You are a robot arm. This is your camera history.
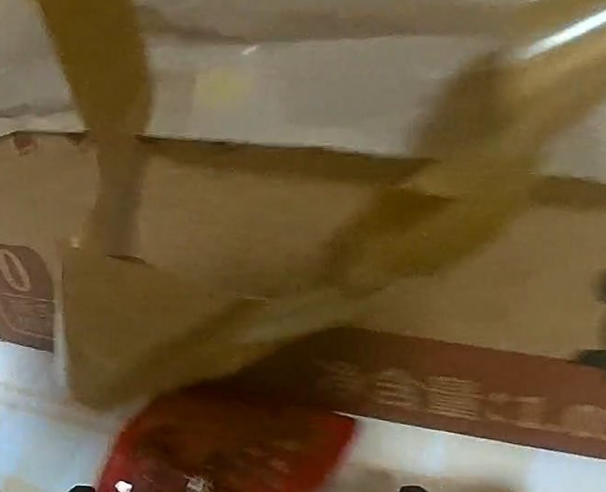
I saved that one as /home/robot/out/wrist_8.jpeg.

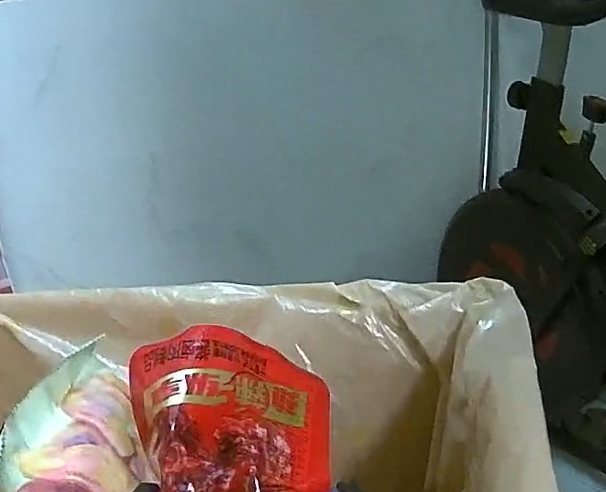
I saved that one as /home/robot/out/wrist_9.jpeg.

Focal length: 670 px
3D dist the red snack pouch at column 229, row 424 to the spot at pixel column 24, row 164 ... 105.0 centimeters.
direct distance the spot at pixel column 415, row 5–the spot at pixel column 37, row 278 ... 98.7 centimeters.
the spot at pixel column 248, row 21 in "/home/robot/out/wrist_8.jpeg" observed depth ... 12.6 centimeters.
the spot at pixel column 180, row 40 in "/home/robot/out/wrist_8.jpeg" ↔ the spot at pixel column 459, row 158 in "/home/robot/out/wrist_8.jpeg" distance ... 6.0 centimeters.
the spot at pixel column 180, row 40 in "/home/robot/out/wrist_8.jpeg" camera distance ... 13.4 centimeters.
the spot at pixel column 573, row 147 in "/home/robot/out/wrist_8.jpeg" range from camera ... 11.3 centimeters.
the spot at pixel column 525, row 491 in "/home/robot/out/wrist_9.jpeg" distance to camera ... 14.4 centimeters.
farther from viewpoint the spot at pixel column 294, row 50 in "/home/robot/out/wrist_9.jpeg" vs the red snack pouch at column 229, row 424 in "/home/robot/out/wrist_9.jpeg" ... The spot at pixel column 294, row 50 in "/home/robot/out/wrist_9.jpeg".
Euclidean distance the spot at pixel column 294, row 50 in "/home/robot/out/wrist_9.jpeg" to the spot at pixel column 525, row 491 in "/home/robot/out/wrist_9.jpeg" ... 126.4 centimeters.
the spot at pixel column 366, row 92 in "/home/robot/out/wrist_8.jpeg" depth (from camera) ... 12.4 centimeters.
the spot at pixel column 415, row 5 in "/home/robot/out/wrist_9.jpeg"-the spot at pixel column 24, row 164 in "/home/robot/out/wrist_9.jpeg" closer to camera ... The spot at pixel column 24, row 164 in "/home/robot/out/wrist_9.jpeg".
